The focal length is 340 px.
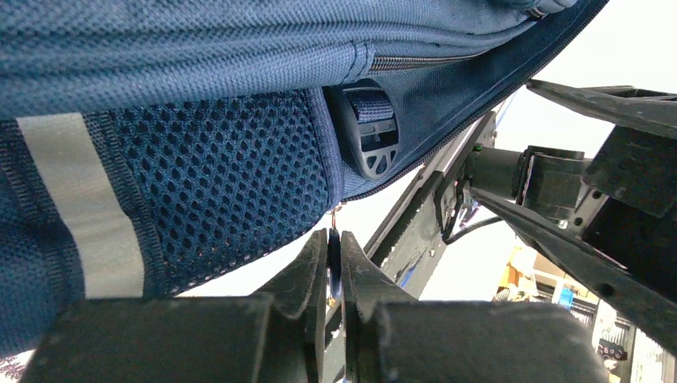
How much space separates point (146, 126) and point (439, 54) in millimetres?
107

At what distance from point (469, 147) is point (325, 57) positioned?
1.261 ft

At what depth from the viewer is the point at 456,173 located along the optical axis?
417 mm

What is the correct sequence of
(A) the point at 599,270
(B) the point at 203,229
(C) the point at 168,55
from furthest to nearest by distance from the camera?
(A) the point at 599,270
(B) the point at 203,229
(C) the point at 168,55

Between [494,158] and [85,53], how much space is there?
1.438 ft

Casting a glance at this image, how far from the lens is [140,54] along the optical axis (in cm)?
7.1

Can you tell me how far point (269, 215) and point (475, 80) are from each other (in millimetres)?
128

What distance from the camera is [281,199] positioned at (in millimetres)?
111

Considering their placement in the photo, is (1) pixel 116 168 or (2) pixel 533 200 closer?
(1) pixel 116 168

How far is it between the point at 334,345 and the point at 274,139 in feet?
0.753

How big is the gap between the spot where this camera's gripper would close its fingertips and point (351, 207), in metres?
0.121

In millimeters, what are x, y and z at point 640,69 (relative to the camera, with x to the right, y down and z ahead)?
(479, -201, 541)

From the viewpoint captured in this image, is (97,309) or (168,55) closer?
(97,309)

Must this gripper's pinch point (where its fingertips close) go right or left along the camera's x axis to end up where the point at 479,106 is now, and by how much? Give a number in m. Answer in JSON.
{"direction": "right", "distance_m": 0.073}

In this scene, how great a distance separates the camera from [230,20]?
0.079 meters

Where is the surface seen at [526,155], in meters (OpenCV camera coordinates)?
(0.220, -0.047, 0.403)

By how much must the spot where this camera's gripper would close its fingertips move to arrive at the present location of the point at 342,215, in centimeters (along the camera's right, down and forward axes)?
(0.4, -0.3, 11.4)

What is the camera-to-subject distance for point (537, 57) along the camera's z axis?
0.583 feet

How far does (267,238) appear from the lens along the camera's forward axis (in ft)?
0.356

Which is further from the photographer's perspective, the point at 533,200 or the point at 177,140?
the point at 533,200

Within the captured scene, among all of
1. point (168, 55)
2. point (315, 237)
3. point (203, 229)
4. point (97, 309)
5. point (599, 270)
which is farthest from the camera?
point (599, 270)

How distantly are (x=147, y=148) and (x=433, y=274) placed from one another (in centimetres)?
42.6

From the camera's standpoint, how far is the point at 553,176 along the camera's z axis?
36.7cm

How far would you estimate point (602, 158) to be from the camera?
20.5 centimetres

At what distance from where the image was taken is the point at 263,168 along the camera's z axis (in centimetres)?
10.8

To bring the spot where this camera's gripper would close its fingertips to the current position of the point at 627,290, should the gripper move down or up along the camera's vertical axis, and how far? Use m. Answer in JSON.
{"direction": "down", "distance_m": 0.027}

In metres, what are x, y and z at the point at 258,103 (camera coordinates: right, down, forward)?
(-0.026, -0.029, 0.107)
